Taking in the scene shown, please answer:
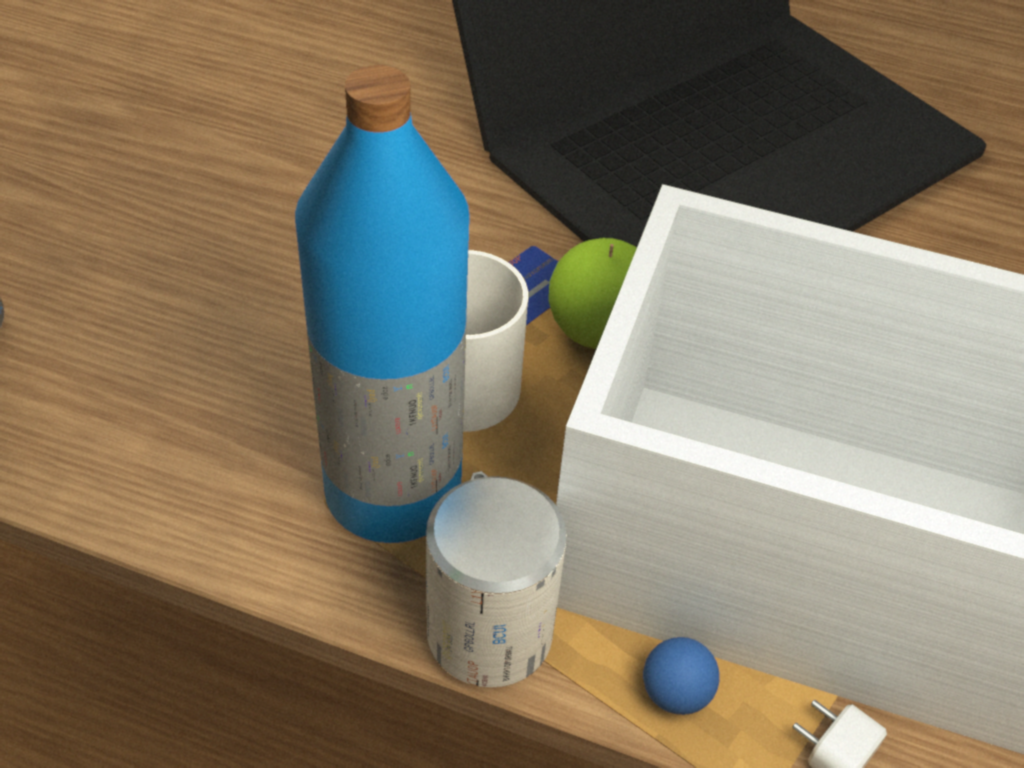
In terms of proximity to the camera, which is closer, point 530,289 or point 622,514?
point 622,514

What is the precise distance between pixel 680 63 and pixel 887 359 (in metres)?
0.433

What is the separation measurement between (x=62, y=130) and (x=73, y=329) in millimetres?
229

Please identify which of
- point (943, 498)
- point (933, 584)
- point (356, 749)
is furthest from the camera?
point (356, 749)

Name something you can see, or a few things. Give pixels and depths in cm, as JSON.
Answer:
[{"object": "laptop", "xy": [694, 112], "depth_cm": 107.4}, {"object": "ball", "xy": [681, 675], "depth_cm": 69.5}]

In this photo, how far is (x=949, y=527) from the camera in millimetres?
609

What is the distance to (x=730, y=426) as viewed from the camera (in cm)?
86.1

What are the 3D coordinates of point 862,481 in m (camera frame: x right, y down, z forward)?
(0.231, 0.064, 0.836)

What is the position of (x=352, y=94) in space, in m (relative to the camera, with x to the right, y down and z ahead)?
(-0.073, -0.132, 0.578)

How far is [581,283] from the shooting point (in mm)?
858

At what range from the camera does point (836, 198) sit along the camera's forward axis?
1009 mm

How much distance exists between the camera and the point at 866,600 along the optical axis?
0.662 meters

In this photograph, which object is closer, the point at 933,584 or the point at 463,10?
the point at 933,584

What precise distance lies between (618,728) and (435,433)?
0.644ft

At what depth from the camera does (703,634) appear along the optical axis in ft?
2.412

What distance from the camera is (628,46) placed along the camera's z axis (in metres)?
1.078

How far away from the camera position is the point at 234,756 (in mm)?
1388

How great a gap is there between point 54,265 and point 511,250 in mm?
339
